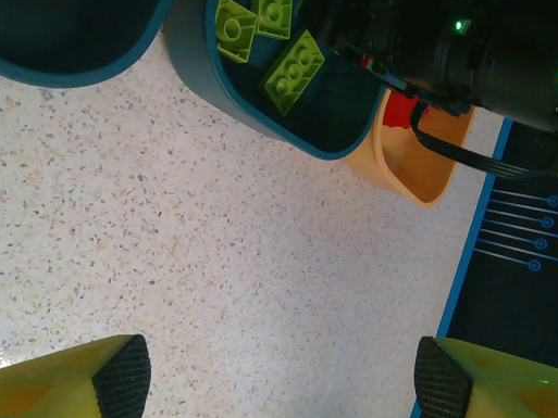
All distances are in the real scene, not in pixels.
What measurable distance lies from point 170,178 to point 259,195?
0.084 meters

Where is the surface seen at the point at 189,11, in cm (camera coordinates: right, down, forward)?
(-4.7, -10.5, 22.1)

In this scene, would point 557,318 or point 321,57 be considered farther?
point 557,318

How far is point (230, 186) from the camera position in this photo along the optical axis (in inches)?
12.72

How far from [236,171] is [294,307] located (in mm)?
158

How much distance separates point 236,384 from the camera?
37.4 cm

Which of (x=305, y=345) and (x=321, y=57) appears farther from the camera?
(x=305, y=345)

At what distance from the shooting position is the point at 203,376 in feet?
1.131

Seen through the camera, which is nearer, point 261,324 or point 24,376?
point 24,376

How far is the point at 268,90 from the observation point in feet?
1.009

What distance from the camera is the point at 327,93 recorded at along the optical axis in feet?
1.133

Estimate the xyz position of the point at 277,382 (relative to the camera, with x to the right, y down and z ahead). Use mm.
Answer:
(-1, 170, 416)

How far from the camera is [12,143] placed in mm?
216

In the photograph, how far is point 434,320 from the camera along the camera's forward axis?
66.6 cm

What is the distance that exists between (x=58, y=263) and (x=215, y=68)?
0.473ft

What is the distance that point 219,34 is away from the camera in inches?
10.36

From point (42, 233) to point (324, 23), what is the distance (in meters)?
0.202

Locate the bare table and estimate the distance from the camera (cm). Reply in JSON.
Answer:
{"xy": [200, 268], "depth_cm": 31.9}
